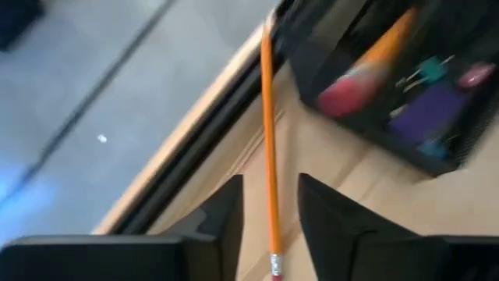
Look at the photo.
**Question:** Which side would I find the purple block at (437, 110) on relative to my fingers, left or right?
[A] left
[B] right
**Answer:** B

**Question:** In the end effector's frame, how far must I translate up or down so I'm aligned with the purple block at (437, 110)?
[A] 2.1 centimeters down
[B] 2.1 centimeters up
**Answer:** B

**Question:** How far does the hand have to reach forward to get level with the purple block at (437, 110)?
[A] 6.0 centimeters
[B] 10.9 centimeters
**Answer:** A

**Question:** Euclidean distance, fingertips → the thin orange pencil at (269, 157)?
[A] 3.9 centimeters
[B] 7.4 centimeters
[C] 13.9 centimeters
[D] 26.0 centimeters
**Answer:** B

